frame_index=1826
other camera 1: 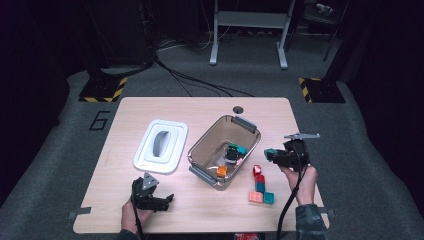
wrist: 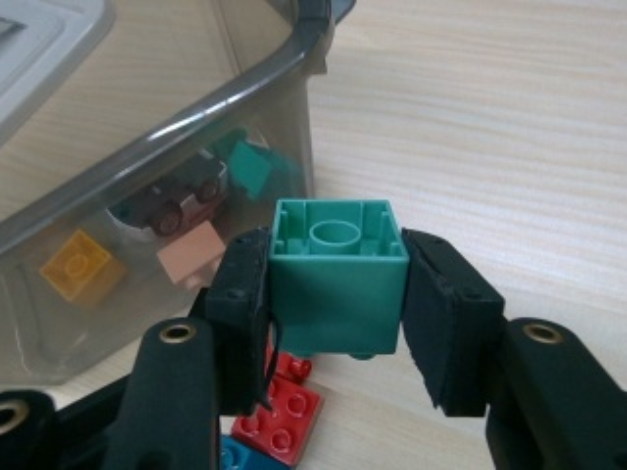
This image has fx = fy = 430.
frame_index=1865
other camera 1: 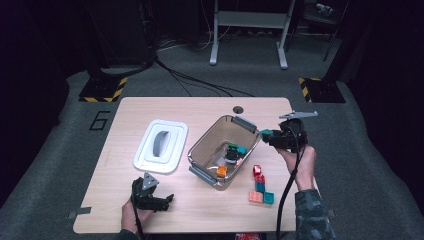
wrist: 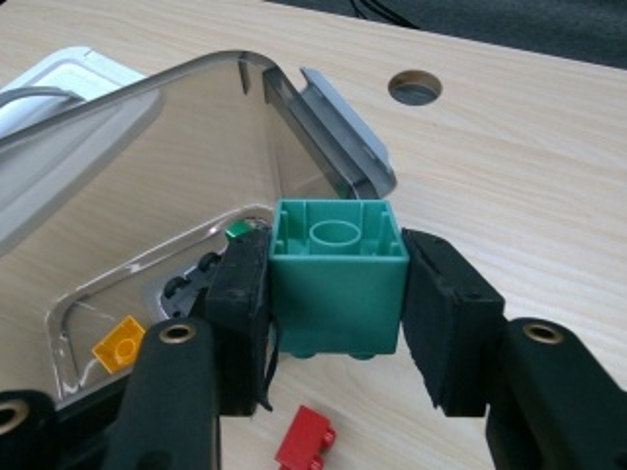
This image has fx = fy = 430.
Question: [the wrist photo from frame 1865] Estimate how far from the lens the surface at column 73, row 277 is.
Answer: About 12.8 in

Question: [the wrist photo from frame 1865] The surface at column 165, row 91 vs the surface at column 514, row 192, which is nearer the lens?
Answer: The surface at column 165, row 91

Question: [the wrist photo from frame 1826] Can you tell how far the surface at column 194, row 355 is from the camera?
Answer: About 2.5 in

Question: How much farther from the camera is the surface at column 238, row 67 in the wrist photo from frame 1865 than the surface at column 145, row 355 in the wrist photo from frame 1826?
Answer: 7.2 in

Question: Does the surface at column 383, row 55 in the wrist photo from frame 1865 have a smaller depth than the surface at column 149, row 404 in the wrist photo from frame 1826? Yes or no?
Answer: No

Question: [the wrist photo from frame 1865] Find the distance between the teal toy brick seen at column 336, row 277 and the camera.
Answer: About 3.6 in

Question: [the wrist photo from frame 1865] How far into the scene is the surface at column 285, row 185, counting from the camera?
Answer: About 11.8 in

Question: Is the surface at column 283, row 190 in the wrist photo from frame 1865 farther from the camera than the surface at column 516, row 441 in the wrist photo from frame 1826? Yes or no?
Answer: Yes

